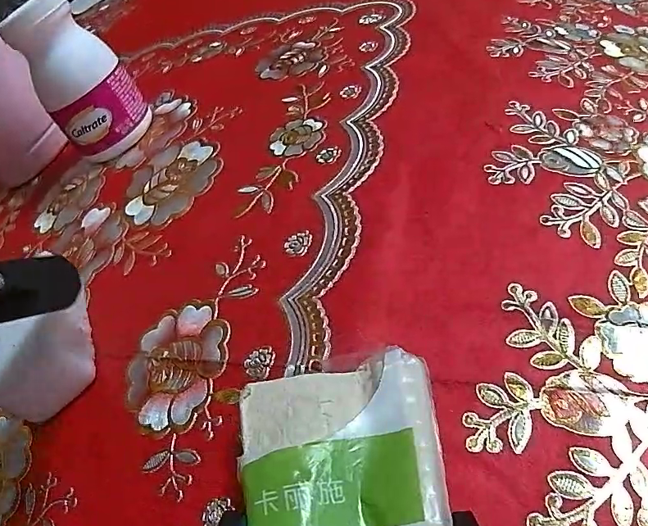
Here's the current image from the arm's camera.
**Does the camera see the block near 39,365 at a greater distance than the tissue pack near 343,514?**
yes

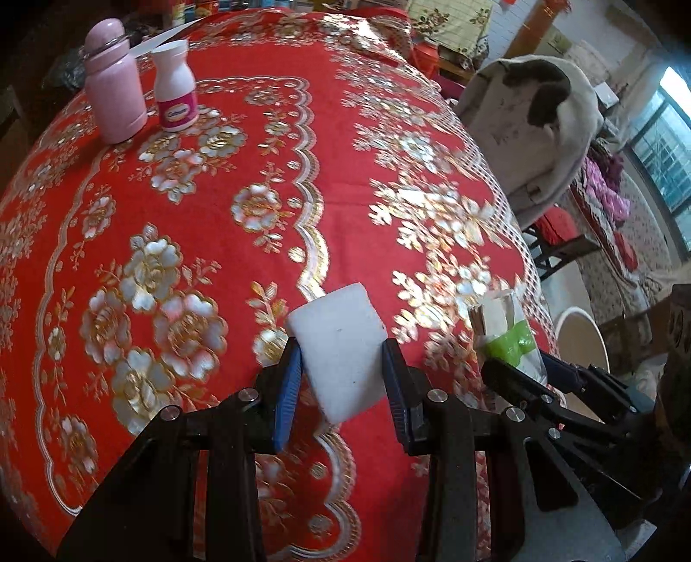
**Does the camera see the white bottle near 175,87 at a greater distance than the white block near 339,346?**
yes

